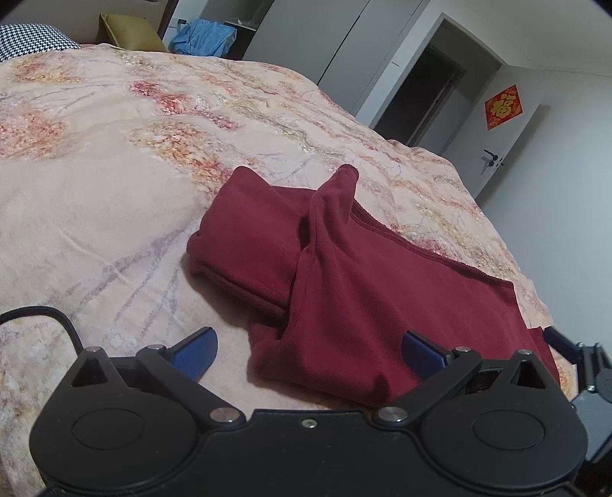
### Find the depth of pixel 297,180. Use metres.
The camera sees pixel 297,180 at a depth of 0.38 metres.

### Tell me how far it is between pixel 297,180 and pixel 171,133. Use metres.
A string stretched from pixel 297,180 to pixel 171,133 would measure 0.18 metres.

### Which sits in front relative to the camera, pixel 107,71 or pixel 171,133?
Comparing how far pixel 107,71 and pixel 171,133 are from the camera, the nearer is pixel 171,133.

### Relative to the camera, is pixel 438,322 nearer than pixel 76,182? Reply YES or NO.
NO

